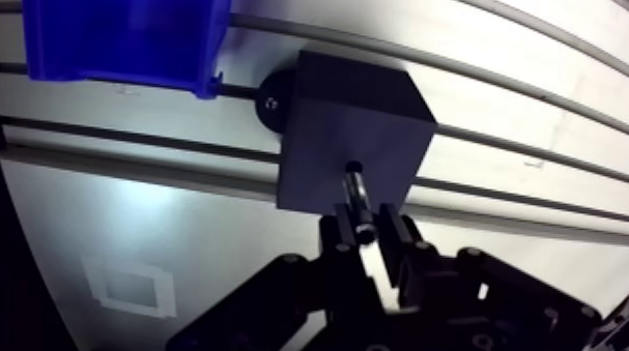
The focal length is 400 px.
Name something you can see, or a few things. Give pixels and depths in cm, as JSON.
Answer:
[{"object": "dark block", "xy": [344, 118], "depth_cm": 19.9}, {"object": "blue bin", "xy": [117, 29], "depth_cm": 22.2}, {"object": "slotted table", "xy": [501, 91], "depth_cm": 26.6}]

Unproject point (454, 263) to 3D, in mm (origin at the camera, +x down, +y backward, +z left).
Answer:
(30, -130, -49)

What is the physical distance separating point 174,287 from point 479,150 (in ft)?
1.02

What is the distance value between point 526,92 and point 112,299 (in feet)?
1.50

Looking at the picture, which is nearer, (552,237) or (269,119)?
(269,119)

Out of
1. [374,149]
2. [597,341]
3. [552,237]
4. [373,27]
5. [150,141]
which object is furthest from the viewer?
[597,341]

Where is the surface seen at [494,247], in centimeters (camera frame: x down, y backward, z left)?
(6.9, -35.3, -17.5)

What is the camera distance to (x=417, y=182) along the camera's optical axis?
1.049 feet

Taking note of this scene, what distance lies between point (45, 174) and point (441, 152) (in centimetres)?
32.6

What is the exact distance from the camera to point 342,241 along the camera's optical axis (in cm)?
14.3

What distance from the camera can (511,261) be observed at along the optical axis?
1.213 feet

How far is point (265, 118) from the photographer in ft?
0.85

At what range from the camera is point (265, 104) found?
10.06 inches

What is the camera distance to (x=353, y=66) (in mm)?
238

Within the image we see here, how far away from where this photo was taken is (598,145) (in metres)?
0.30

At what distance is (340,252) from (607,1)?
0.28m

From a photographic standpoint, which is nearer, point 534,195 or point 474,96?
point 474,96

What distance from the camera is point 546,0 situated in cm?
22.2
